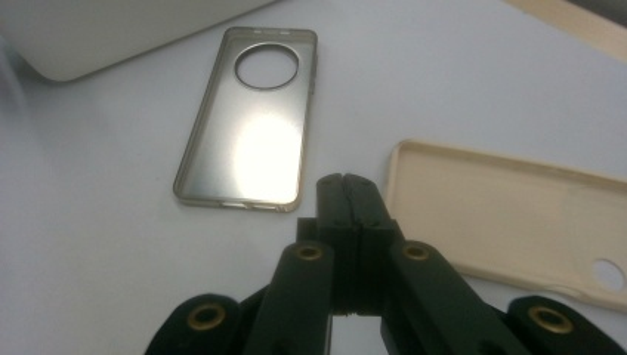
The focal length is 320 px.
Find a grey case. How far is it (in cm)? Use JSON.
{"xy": [246, 133], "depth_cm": 22.7}
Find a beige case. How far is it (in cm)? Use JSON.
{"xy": [509, 222], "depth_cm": 18.8}
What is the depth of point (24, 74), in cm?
25.8
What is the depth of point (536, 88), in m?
0.244
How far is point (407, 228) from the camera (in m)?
0.189
